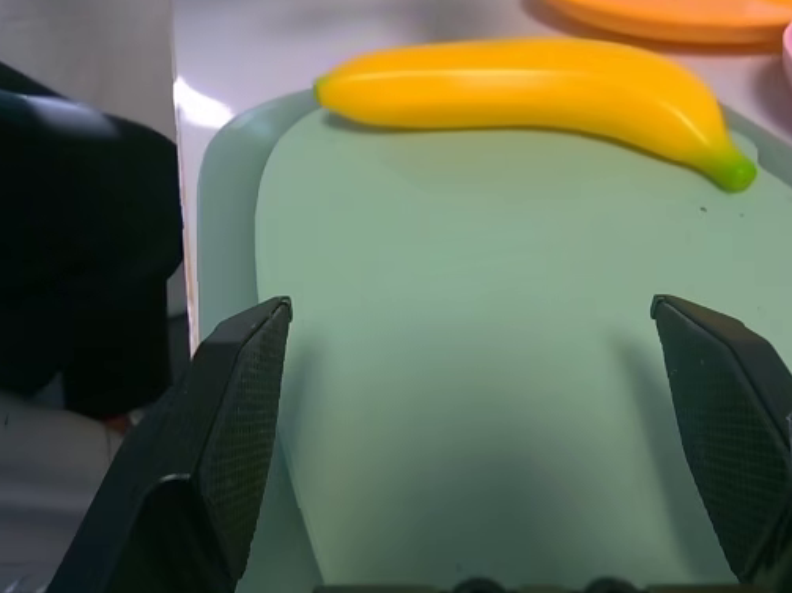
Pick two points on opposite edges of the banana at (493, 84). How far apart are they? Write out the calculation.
Real size ≈ 14.5 cm
Endpoints: (355, 59), (725, 126)
Apparent size = sqrt((725 - 355)^2 + (126 - 59)^2) = 376 px
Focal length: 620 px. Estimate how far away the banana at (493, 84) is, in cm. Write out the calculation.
Distance from the camera = focal length * real size / apparent size = 620 * 14.5 / 376 = 23.9 cm
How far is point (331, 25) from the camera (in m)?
0.384
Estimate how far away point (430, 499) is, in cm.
13.0
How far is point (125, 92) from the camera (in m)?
1.054
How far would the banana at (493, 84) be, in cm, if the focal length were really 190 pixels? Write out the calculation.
Distance from the camera = focal length * real size / apparent size = 190 * 14.5 / 376 = 7.3 cm
